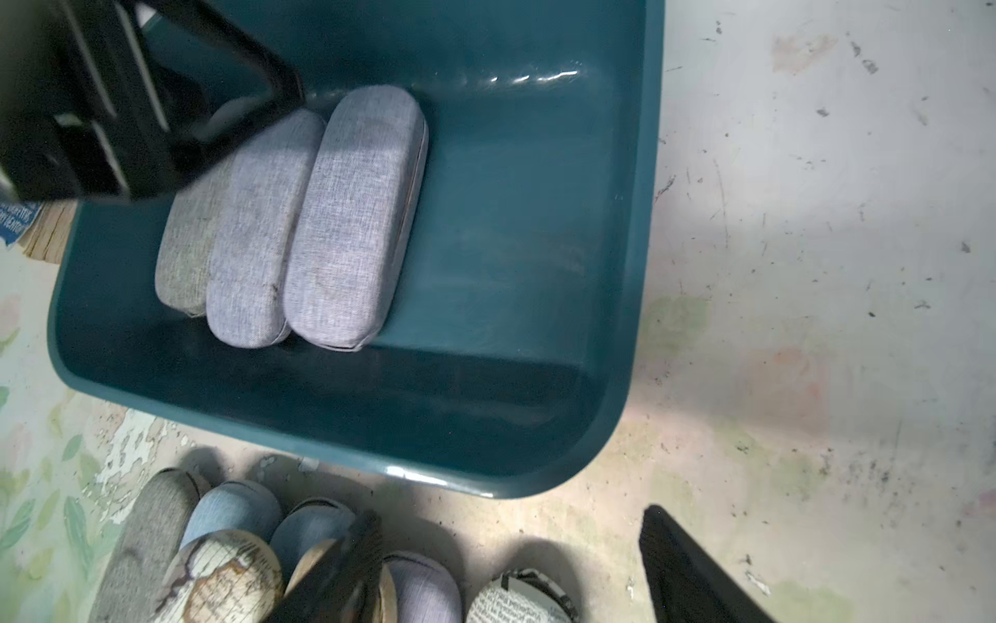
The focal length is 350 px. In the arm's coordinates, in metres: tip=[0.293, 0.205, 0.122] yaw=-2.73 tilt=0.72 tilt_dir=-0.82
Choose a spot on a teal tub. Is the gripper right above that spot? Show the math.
Teal tub: pixel (479, 403)
Spot straight below the gripper: (528, 486)
Error right in the image ≈ -0.043 m
Error up in the image ≈ 0.026 m
Image right, in the arm's axes = (cos(yaw), sin(yaw)) = (cos(-2.73), sin(-2.73)) = (-0.916, -0.400)
Image up, in the arm's axes = (-sin(yaw), cos(yaw)) = (0.400, -0.916)
Move = error right × image right + error up × image up = -0.043 × (-0.916, -0.400) + 0.026 × (0.400, -0.916) = (0.050, -0.007) m
New position = tip + move = (0.293, 0.205) + (0.050, -0.007) = (0.343, 0.198) m
Length of the move = √(0.050² + (-0.007)²) = 0.050 m
Lined up (within 0.02 m)? 0.050 ≥ 0.02, so no
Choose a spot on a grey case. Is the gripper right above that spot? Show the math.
Grey case: pixel (358, 213)
Spot straight below the gripper: (528, 486)
Error right in the image ≈ -0.108 m
Error up in the image ≈ 0.130 m
Image right, in the arm's axes = (cos(yaw), sin(yaw)) = (cos(-2.73), sin(-2.73)) = (-0.916, -0.400)
Image up, in the arm's axes = (-sin(yaw), cos(yaw)) = (0.400, -0.916)
Move = error right × image right + error up × image up = -0.108 × (-0.916, -0.400) + 0.130 × (0.400, -0.916) = (0.151, -0.076) m
New position = tip + move = (0.293, 0.205) + (0.151, -0.076) = (0.444, 0.129) m
Length of the move = √(0.151² + (-0.076)²) = 0.169 m
Lined up (within 0.02 m)? 0.169 ≥ 0.02, so no
